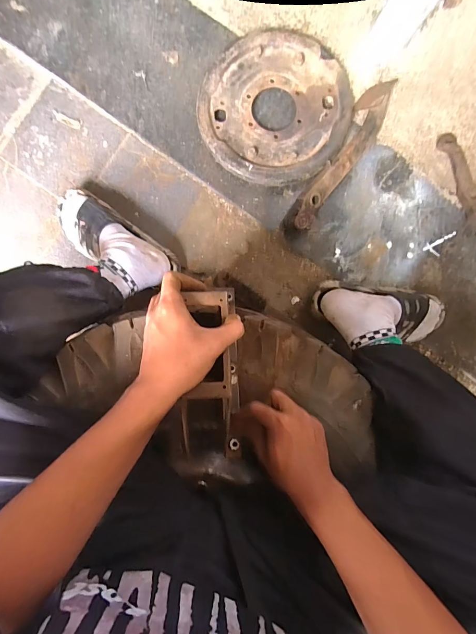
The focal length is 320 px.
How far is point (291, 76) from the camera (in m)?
0.608
